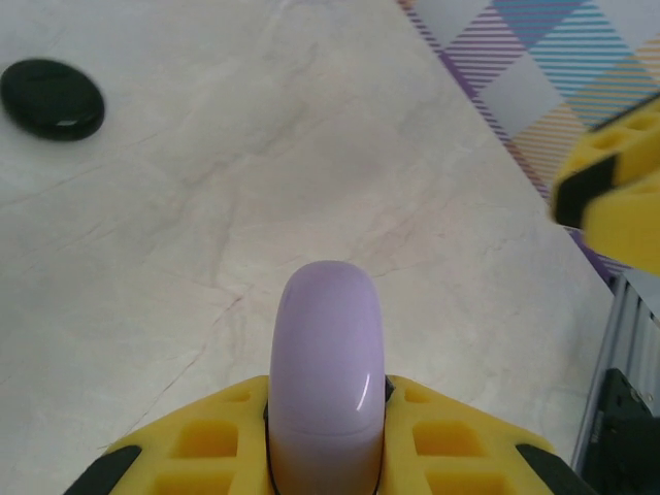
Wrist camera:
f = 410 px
Along the viewing direction, how far away is the surface at <627, 30>?
[1] 12.6 centimetres [2] 50.1 centimetres [3] 25.1 centimetres [4] 99.8 centimetres
2
Measure the surface at <302, 446> to the surface at <192, 407>, straight line.
2.3 centimetres
Could you figure out which of the surface at <337, 81> and the surface at <302, 446> is farther away?
[1] the surface at <337, 81> [2] the surface at <302, 446>
1
I'd like to know the distance between the surface at <540, 67> and the surface at <272, 188>.
[1] 96.7 centimetres [2] 24.7 centimetres [3] 191.3 centimetres [4] 48.8 centimetres
4
Roughly how far is the surface at <627, 30> from the surface at <337, 81> in the actual scene?
[1] 19.1 centimetres [2] 39.0 centimetres
2
